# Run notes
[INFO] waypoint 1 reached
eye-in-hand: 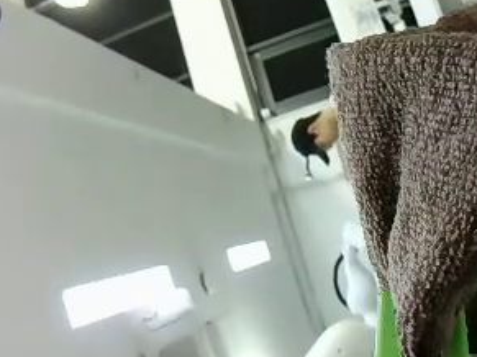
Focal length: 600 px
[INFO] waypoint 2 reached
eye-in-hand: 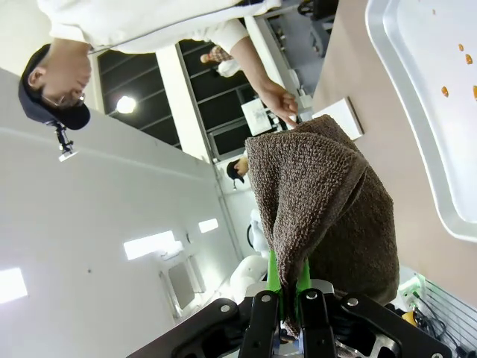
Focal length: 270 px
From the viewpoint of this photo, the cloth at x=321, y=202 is 0.12 metres away.
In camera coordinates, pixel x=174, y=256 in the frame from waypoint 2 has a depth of 3.22 metres.
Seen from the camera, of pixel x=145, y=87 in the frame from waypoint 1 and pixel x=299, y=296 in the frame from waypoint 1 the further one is pixel x=299, y=296 in the frame from waypoint 1.
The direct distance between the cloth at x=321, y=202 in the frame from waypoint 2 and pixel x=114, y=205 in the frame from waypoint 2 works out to 2.64 metres.
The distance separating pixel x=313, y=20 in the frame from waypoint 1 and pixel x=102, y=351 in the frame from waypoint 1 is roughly 4.17 metres.
